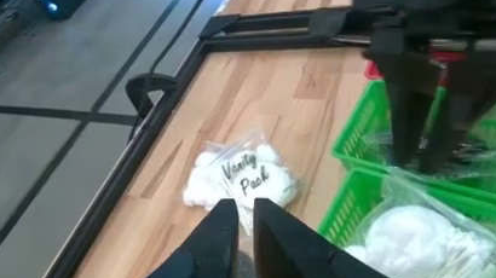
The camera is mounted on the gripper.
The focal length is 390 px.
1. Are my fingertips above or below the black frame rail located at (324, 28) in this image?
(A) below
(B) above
(A) below
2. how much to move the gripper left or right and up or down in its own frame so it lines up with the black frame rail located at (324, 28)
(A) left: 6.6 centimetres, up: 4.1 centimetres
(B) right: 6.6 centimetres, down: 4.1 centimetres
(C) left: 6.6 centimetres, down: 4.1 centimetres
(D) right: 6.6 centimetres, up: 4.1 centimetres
(D) right: 6.6 centimetres, up: 4.1 centimetres
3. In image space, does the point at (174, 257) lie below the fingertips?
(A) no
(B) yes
(B) yes
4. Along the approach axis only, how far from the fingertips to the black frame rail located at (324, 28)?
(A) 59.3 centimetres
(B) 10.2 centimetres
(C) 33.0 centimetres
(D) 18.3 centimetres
(D) 18.3 centimetres
